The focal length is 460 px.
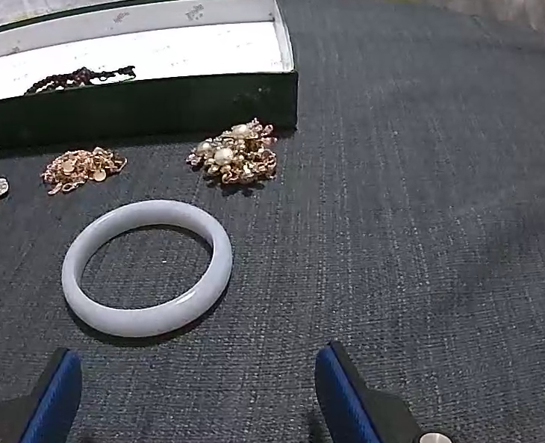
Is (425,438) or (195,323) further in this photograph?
(195,323)

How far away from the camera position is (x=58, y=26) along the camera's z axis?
15.56 inches

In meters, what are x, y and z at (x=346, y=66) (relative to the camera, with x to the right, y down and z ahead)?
(0.058, -0.116, 0.330)

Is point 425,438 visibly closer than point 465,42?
Yes

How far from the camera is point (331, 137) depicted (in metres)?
0.252

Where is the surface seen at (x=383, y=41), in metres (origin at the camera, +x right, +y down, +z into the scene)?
(0.103, -0.159, 0.378)

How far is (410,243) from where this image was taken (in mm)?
189

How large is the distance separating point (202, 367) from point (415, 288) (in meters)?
0.085

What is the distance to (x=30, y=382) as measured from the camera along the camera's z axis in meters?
0.138

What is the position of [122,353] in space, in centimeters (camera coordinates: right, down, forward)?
(-5.2, 4.6, 15.0)

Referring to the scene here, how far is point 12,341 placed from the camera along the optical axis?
0.151 metres

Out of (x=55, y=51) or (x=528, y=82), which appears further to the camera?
(x=55, y=51)

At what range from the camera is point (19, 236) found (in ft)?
0.641

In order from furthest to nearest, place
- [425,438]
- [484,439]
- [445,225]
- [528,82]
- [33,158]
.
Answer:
[528,82], [33,158], [445,225], [484,439], [425,438]

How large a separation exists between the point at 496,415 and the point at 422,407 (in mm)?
27

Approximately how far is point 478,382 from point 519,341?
27mm

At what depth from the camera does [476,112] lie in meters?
0.278

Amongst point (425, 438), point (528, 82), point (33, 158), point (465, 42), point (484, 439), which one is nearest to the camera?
point (425, 438)

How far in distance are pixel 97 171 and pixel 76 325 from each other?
0.322 feet

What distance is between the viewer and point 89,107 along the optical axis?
0.800 ft

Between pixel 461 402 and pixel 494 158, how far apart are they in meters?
0.153

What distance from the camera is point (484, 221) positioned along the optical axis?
7.83 inches

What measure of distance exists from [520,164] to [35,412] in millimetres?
256
